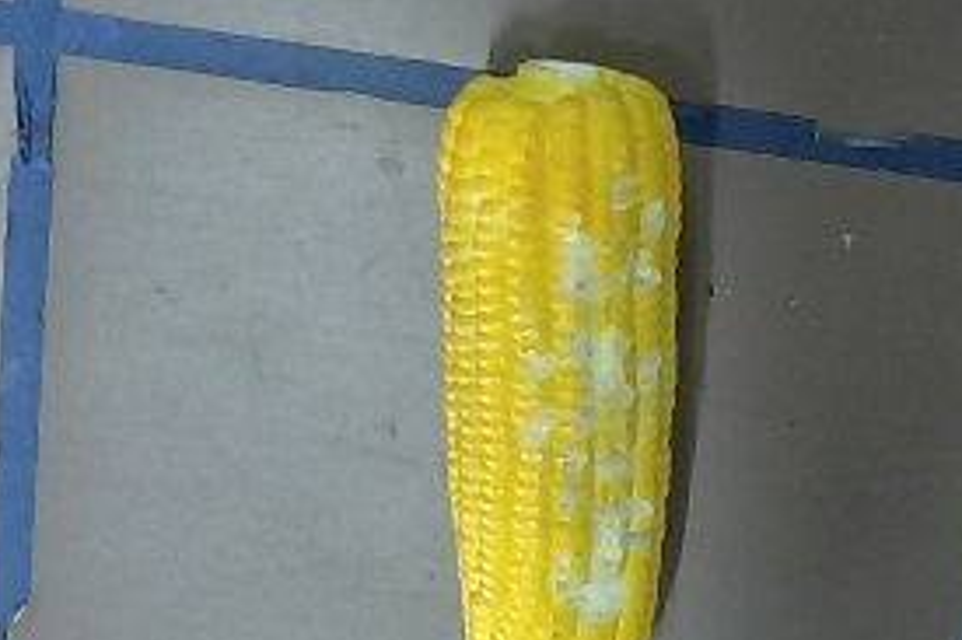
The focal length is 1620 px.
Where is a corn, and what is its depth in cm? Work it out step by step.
Pixel: (557, 162)
Endpoints: (449, 444), (666, 444)
Span in the image = 666 - 449 = 217 px
Physical span: about 4.6 cm
Depth = focal length * physical span / span in the image = 1620 * 4.6 / 217 = 34.3 cm
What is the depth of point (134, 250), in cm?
37.7
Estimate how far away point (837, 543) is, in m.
0.396
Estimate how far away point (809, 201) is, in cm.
37.3
